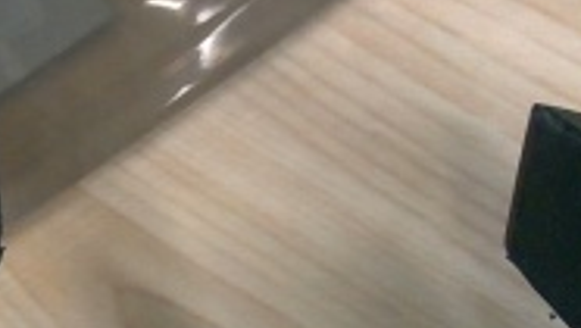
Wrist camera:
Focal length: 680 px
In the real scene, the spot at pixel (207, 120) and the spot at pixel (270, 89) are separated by 1.5 cm, point to point.
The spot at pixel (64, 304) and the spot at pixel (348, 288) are 5.3 cm apart.
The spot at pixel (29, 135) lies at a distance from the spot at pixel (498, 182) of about 9.6 cm.
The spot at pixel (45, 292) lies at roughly 12.7 cm from the camera.
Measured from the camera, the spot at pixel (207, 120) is 14.3 cm away.
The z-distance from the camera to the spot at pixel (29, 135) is 14.3 cm.
